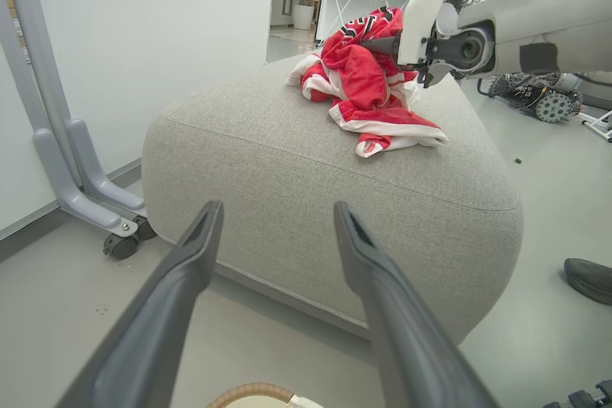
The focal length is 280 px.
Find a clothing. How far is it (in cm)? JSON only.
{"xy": [371, 96], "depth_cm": 34.7}
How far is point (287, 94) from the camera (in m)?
0.440
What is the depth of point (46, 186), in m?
0.572
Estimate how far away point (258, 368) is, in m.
0.445
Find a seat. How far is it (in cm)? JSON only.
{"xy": [314, 192], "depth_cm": 33.7}
